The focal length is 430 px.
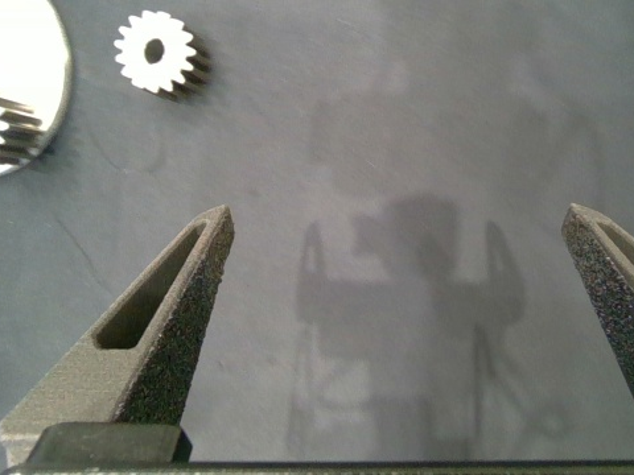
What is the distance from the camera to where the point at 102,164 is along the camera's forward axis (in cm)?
27.7

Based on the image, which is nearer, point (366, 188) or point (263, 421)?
point (366, 188)

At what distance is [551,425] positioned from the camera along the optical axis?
23.7 centimetres

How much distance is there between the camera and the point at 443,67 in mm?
235

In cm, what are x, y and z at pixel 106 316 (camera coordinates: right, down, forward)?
(-4.1, 1.5, 8.8)

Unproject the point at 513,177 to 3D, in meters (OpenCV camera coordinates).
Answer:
(0.111, -0.034, 0.232)

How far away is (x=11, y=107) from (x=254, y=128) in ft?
0.442

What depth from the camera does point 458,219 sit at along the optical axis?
239 millimetres

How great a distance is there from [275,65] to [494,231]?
0.522 feet

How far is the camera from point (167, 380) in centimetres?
8.6

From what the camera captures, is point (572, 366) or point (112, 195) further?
point (112, 195)

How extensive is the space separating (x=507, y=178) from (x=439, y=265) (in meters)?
0.063

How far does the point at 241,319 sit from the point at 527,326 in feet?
0.558

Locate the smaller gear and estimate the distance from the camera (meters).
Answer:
(156,49), 0.246 meters

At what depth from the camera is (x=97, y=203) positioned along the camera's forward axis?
0.918 ft

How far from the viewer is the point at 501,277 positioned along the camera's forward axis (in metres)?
0.237

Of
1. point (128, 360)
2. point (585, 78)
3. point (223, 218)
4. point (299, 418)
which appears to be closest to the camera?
point (128, 360)

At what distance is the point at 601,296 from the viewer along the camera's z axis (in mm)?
98
